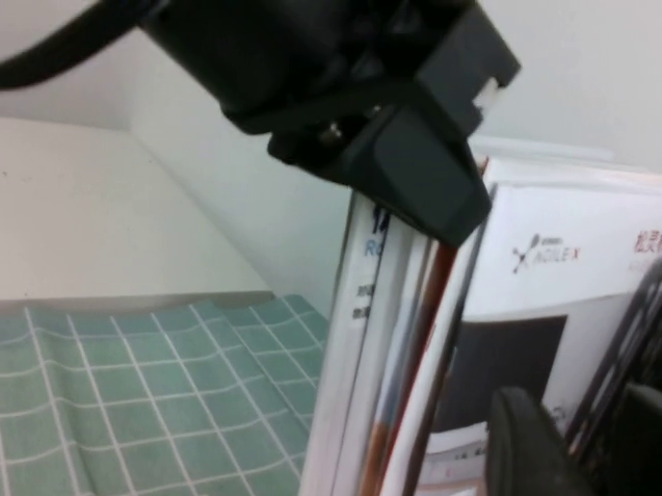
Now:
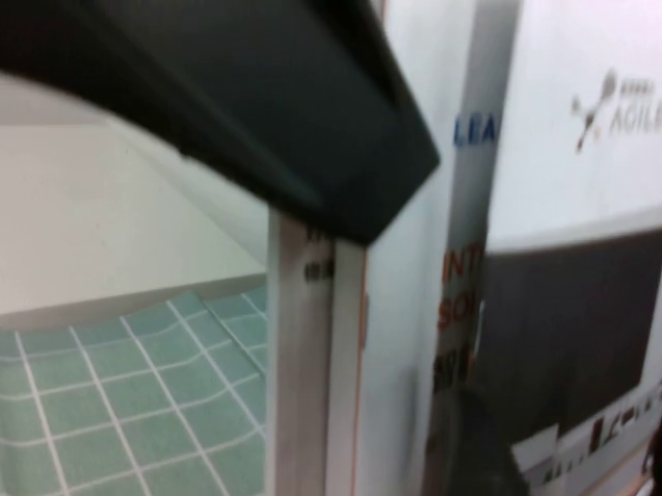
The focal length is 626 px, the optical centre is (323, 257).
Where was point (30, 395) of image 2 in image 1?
[84, 368]
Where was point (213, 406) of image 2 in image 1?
[227, 396]
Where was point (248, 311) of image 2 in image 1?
[255, 322]
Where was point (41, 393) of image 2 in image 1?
[92, 368]
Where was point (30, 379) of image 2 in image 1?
[82, 355]
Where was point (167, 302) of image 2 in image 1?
[190, 305]
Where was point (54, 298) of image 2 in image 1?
[95, 290]
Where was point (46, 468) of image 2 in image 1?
[100, 426]
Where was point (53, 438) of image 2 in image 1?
[104, 404]
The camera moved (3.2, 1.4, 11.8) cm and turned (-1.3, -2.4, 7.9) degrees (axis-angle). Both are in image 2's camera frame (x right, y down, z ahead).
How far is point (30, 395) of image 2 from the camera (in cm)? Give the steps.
In image 1: (84, 368)
Lens distortion: small
Without the rotation = (84, 368) rotated by (1.3, 2.4, -7.9) degrees = (131, 381)
Parallax in x = 131 - 30 = 101 px
Pixels from centre = 131 - 323 = -192 px
Depth = (focal length * move right - pixels from centre * move ahead) / parallax = (626 * 3.2 - (-192) * 11.8) / 101 = (2003.2 - (-2265.6)) / 101 = 4268.8 / 101 = 42.3 cm
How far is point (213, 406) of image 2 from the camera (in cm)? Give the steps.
In image 1: (227, 396)
Lens distortion: small
Without the rotation = (227, 396) rotated by (1.3, 2.4, -7.9) degrees = (273, 391)
Parallax in x = 273 - 213 = 60 px
Pixels from centre = 273 - 323 = -50 px
Depth = (focal length * move right - pixels from centre * move ahead) / parallax = (626 * 3.2 - (-50) * 11.8) / 60 = (2003.2 - (-590)) / 60 = 2593.2 / 60 = 43.2 cm
